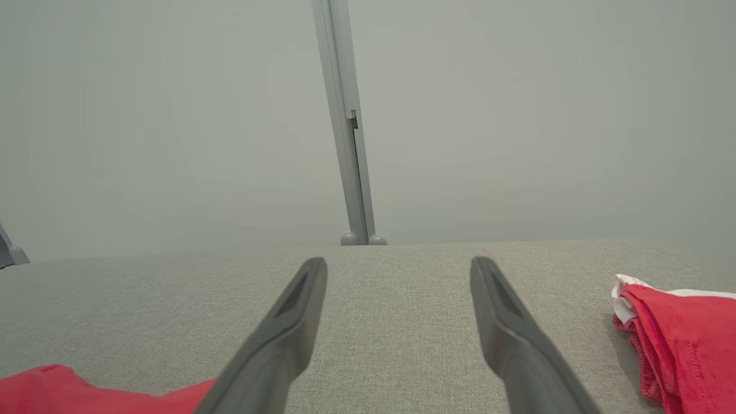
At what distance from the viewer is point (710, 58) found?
1.752 ft

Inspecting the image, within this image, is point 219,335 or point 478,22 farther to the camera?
point 478,22

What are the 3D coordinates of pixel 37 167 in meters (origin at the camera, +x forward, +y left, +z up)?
(0.919, 0.820, 0.096)

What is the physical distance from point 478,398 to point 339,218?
1.997ft

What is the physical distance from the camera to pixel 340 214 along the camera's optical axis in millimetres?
805

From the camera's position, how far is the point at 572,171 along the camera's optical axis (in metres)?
0.65

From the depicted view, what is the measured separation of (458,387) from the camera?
235mm

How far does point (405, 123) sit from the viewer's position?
68.9 centimetres

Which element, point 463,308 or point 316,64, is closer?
point 463,308

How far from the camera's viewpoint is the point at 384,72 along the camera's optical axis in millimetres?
664

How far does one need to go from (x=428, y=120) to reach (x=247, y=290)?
17.85 inches

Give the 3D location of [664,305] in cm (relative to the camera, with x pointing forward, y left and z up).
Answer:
(22.4, -20.3, -6.7)

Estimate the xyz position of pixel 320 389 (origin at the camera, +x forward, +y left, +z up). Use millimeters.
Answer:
(249, 35, -131)

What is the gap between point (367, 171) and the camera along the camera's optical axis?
743 millimetres

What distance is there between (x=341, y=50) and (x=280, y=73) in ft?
0.43

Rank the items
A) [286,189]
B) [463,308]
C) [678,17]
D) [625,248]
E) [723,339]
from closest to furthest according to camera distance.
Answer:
[723,339], [463,308], [625,248], [678,17], [286,189]

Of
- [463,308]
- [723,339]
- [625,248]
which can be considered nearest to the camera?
[723,339]

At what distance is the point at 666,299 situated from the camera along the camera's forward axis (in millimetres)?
233

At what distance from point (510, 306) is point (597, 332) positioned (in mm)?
248

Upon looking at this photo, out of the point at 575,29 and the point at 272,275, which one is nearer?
the point at 272,275

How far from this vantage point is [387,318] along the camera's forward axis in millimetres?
313

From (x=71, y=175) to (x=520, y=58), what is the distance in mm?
1039

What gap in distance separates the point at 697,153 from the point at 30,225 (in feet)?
5.13
